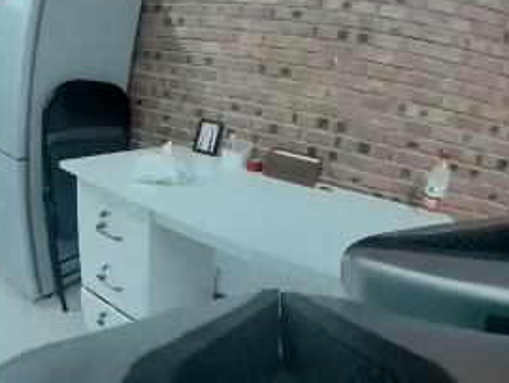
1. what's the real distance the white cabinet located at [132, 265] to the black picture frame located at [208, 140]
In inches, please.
24.4 inches
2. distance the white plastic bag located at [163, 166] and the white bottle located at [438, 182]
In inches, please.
33.1 inches
